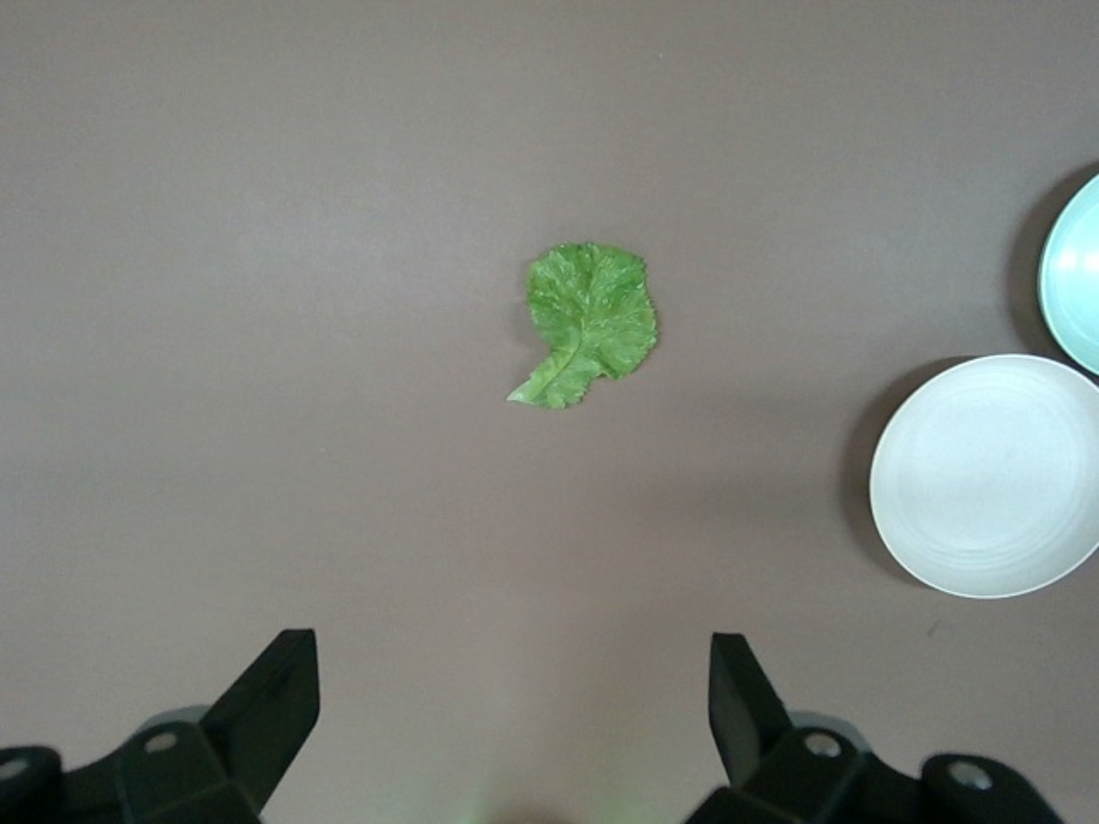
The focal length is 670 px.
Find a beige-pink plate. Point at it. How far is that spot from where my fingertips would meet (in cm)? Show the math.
Where the fingertips would meet: pixel (513, 670), depth ≈ 16.4 cm
Beige-pink plate: pixel (984, 478), depth ≈ 60.0 cm
Forward = object depth - fingertip depth = 60.0 - 16.4 = 43.6 cm
Right of the fingertips ≈ 40.1 cm
Down from the fingertips ≈ -0.9 cm
Straight-line distance = √(forward² + right² + down²) = √(43.6² + 40.1² + (-0.9)²) = 59.2 cm
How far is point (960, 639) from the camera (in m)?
0.64
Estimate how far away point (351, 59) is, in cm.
57.8
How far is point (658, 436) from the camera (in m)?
0.62
